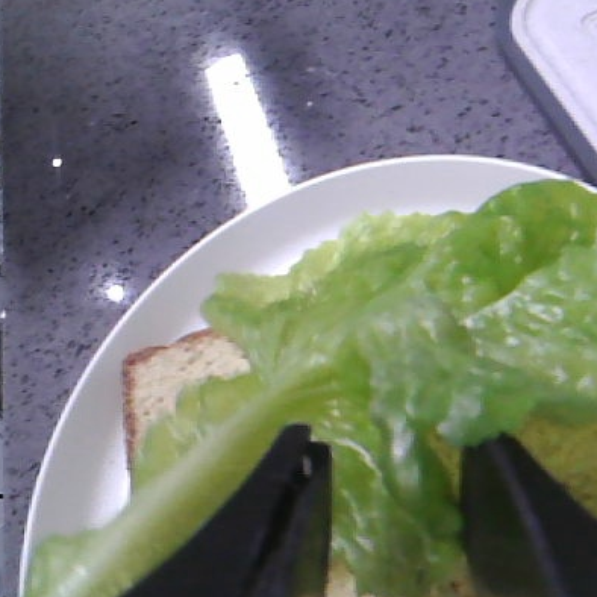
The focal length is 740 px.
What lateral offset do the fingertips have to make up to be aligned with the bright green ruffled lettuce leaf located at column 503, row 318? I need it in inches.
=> right: 0.7 in
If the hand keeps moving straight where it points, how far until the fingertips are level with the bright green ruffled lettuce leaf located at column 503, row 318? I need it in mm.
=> 16 mm
